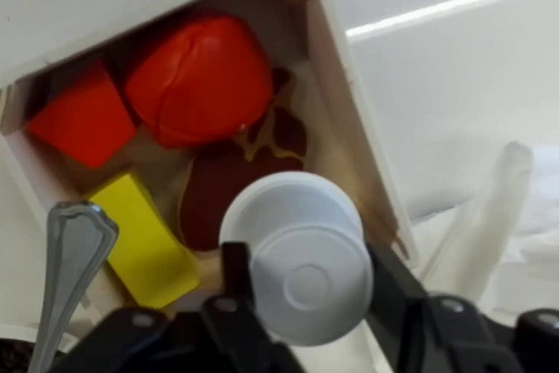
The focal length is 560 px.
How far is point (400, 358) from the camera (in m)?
0.139
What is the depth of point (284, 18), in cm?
25.1
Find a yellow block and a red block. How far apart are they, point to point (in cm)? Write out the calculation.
Yellow block: at (142, 241), depth ~ 24.8 cm
Red block: at (86, 121), depth ~ 22.2 cm
Offset across the image ~ 5.2 cm
Depth offset = 24.8 - 22.2 = 2.6 cm
Straight-line distance = sqrt(offset across the image**2 + depth offset**2) = sqrt(5.2**2 + 2.6**2) = 5.8 cm
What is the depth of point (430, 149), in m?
0.274
